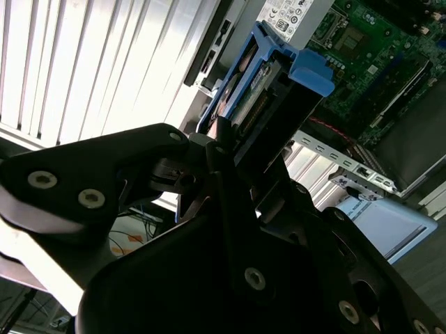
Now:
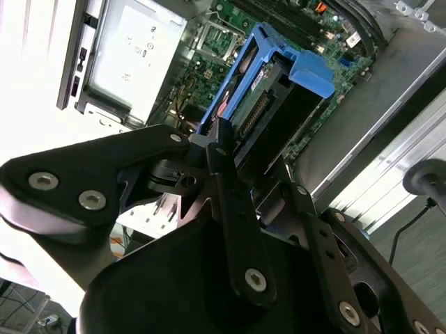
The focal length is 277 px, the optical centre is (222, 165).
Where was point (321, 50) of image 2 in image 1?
[426, 31]
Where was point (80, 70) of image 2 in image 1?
[218, 44]
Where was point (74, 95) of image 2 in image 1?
[204, 71]
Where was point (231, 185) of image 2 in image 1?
on the gripper
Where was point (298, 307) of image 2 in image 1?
on the gripper
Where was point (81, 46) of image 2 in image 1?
[226, 18]
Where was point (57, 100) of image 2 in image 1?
[186, 77]
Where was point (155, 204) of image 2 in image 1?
hidden
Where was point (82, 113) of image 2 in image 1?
[210, 89]
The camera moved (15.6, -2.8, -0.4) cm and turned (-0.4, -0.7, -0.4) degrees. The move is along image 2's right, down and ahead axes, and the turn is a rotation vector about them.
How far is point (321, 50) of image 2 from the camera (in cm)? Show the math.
In image 1: (426, 31)
Lens distortion: small
With the camera's turn undone = (426, 31) rotated by (0.4, 0.7, 0.4) degrees = (433, 29)
Disparity in x = 433 - 321 = 112 px
Pixels from centre = 433 - 222 = 211 px
Depth = (focal length * move right - pixels from centre * move ahead) / disparity = (277 * 15.6 - 211 * (-0.4)) / 112 = (4321.2 - (-84.4)) / 112 = 4405.6 / 112 = 39.3 cm
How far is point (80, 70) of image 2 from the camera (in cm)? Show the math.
In image 1: (218, 44)
Lens distortion: small
With the camera's turn undone = (218, 44) rotated by (0.4, 0.7, 0.4) degrees = (222, 42)
Disparity in x = 222 - 80 = 142 px
Pixels from centre = 222 - 222 = 0 px
Depth = (focal length * move right - pixels from centre * move ahead) / disparity = (277 * 15.6 - 0 * (-0.4)) / 142 = (4321.2 - 0) / 142 = 4321.2 / 142 = 30.4 cm
